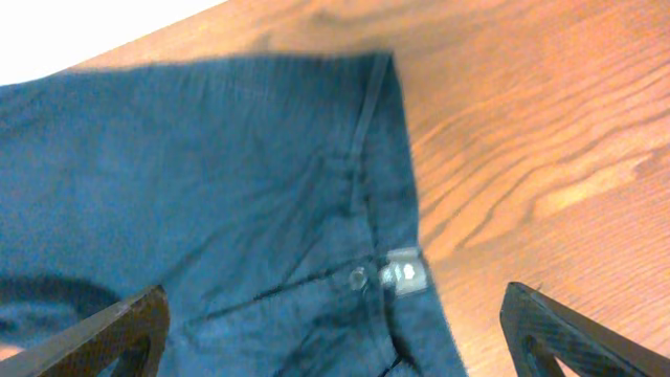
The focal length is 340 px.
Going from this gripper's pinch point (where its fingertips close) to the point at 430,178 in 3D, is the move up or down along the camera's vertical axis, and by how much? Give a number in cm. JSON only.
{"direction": "up", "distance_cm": 4.3}

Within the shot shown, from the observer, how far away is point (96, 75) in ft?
1.25

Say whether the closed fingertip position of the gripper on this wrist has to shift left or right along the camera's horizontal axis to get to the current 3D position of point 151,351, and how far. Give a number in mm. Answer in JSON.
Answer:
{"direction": "left", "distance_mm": 48}

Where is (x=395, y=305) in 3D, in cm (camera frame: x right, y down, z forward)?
(5.8, 10.9, 31.3)

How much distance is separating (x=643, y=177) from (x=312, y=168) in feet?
1.01

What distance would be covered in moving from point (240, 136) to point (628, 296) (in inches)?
15.39

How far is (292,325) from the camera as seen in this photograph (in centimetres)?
31.8

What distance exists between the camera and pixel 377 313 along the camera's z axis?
313 millimetres

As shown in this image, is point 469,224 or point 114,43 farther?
point 114,43

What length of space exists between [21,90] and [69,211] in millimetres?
158

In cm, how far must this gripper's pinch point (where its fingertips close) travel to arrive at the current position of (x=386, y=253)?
23.3

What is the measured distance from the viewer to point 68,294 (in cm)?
34.2

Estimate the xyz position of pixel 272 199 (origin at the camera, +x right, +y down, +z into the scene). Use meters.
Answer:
(-0.059, 0.012, 0.339)

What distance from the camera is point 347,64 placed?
356 millimetres

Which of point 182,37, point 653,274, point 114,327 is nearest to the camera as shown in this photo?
point 114,327

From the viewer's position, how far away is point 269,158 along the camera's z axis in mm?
347

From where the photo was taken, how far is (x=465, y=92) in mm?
339

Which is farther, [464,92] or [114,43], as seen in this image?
[114,43]

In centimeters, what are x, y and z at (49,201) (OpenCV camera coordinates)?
(-30.2, 1.6, 36.0)

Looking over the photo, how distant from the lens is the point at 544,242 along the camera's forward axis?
0.31 m

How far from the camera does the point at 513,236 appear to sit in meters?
0.31

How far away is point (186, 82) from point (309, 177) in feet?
0.57

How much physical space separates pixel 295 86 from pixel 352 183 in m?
0.12

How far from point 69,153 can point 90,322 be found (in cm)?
38.2

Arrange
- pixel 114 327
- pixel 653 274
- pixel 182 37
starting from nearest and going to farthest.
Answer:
pixel 114 327, pixel 653 274, pixel 182 37

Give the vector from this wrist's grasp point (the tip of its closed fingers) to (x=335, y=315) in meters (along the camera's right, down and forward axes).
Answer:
(0.004, 0.085, 0.221)

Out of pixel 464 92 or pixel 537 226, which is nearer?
pixel 537 226
